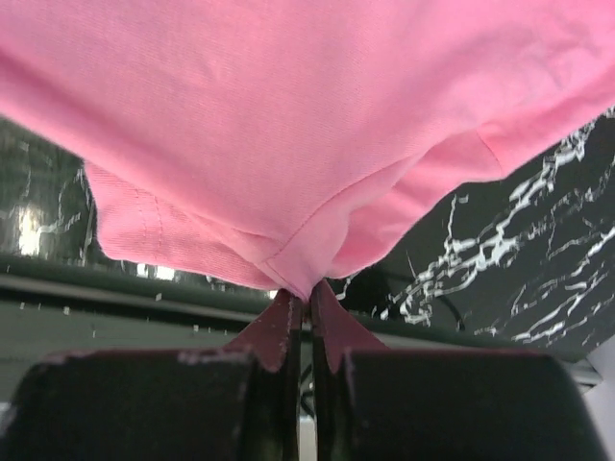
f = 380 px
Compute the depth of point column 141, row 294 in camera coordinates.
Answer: about 254mm
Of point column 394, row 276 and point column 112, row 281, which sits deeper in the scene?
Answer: point column 394, row 276
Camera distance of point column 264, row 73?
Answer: about 130mm
